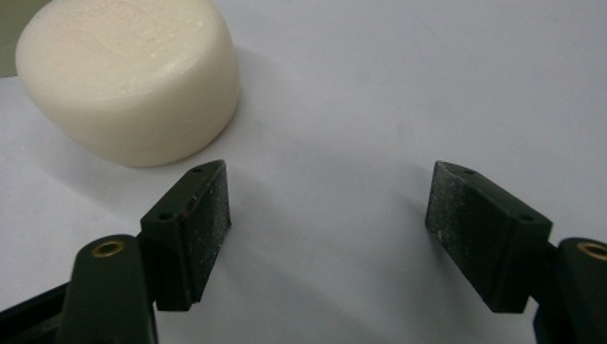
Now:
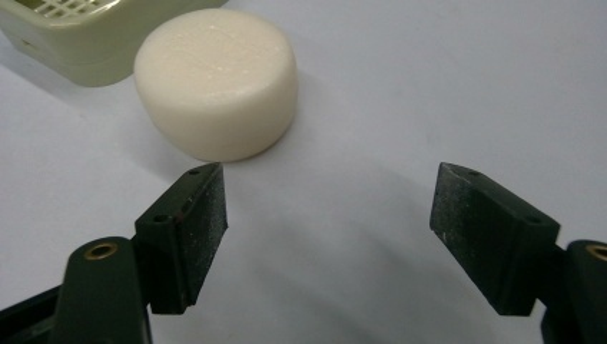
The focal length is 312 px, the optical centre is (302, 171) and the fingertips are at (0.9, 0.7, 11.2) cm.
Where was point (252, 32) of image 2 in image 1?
[171, 4]
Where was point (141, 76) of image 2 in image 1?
[26, 63]
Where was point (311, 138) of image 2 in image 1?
[261, 133]
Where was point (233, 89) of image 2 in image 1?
[142, 79]
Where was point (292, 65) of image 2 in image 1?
[224, 45]
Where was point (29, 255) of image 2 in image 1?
out of view
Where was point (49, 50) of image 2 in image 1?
out of view
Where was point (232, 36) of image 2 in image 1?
[145, 9]
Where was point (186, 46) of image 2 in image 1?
[86, 24]
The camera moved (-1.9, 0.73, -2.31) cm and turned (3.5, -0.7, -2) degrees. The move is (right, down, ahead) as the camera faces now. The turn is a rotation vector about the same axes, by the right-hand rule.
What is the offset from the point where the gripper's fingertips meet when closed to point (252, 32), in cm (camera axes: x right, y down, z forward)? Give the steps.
Same point in image 1: (171, 4)
Lens distortion: small
Corrected for the turn = (171, 4) rotated by (-3.5, 0.7, 2) degrees = (185, 24)
Disparity in x = 185 − 252 = -67 px
Pixels from centre = 185 − 302 = -117 px
Depth = (focal length × move right − pixels from centre × move ahead) ÷ disparity = (312 × (-1.9) − (-117) × (-2.31)) ÷ (-67) = (-592.8 − 270.27) ÷ (-67) = -863.07 ÷ (-67) = 12.9 cm
Right of the camera = (x − centre x) × depth ÷ focal length = (252 − 302) × 12.9 ÷ 312 = -2.1 cm
Down from the camera = (y − centre y) × depth ÷ focal length = (32 − 171) × 12.9 ÷ 312 = -5.7 cm
From the fingertips = (right, down, depth) − fingertips = (-2.1, -5.7, 12.9) − (0.9, 0.7, 11.2) = (-3.0, -6.4, 1.7) cm
Between the fingers? no
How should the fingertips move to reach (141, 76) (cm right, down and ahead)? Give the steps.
Same point in image 1: (26, 63)
Lens distortion: small
Corrected for the turn = (26, 63) rotated by (-3.5, 0.7, 2) degrees = (42, 76)
Disparity in x = 42 − 141 = -99 px
Pixels from centre = 42 − 302 = -260 px
Depth = (focal length × move right − pixels from centre × move ahead) ÷ disparity = (312 × (-1.9) − (-260) × (-2.31)) ÷ (-99) = (-592.8 − 600.6) ÷ (-99) = -1193.4 ÷ (-99) = 12.1 cm
Right of the camera = (x − centre x) × depth ÷ focal length = (141 − 302) × 12.1 ÷ 312 = -6.2 cm
Down from the camera = (y − centre y) × depth ÷ focal length = (76 − 171) × 12.1 ÷ 312 = -3.7 cm
From the fingertips = (right, down, depth) − fingertips = (-6.2, -3.7, 12.1) − (0.9, 0.7, 11.2) = (-7.1, -4.4, 0.9) cm
Between the fingers? no
